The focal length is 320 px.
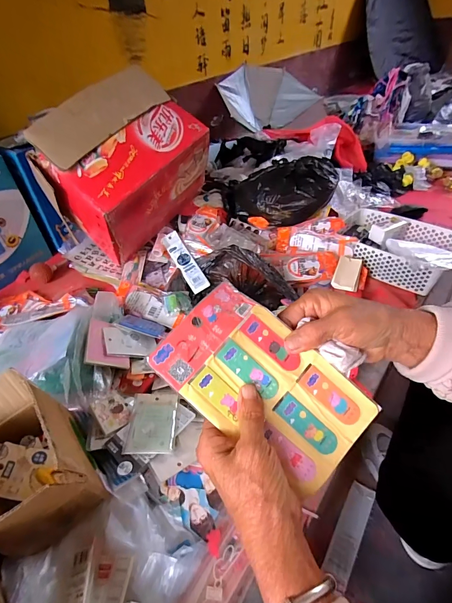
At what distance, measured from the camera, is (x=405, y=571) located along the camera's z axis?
55.1 cm

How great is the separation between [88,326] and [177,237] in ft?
1.09

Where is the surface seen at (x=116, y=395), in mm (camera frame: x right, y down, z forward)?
(-209, 181, 589)

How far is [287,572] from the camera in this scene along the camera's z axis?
0.628ft

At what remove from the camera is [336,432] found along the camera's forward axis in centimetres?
27.3

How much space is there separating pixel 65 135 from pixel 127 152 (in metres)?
0.14

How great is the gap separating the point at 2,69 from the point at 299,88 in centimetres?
143.4

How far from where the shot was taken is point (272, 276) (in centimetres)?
77.7

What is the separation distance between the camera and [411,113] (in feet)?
5.08

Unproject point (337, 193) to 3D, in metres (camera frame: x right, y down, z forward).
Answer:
(0.381, -0.370, 1.124)

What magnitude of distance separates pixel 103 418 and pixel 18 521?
193mm

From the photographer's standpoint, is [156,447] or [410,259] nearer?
[156,447]

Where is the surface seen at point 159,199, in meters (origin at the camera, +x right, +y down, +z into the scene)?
(-0.180, -0.273, 0.855)

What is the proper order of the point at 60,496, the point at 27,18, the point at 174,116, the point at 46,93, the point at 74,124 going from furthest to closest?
the point at 46,93 → the point at 27,18 → the point at 174,116 → the point at 74,124 → the point at 60,496

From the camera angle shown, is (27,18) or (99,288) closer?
(99,288)

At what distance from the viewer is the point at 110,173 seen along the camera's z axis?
2.437ft

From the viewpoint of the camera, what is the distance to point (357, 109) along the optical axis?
1571 mm

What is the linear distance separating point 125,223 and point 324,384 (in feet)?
2.19

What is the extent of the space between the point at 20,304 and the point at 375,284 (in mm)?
980

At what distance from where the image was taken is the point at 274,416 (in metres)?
0.27

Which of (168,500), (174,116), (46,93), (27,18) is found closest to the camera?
(168,500)

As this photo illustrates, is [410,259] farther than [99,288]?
No

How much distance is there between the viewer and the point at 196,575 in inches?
16.28
